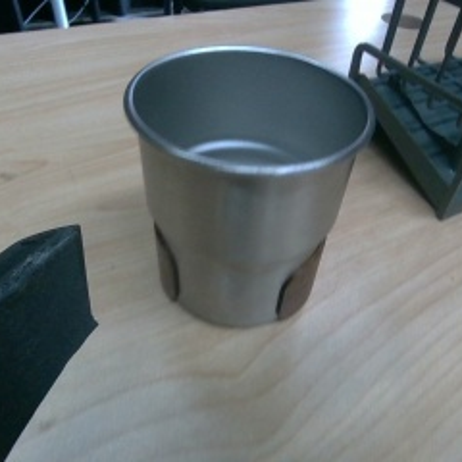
(1) Tell me how far into the scene the cup at pixel (253,120) sits, measured from the camera. Tell me briefly.
Solution: Close to 17.9 cm.
(2) narrower than 11 cm, the cup at pixel (253,120)? Answer yes or no.
Solution: Yes.
(3) The length of the cup at pixel (253,120) is what? Tell me briefly.
Solution: close to 10.6 cm
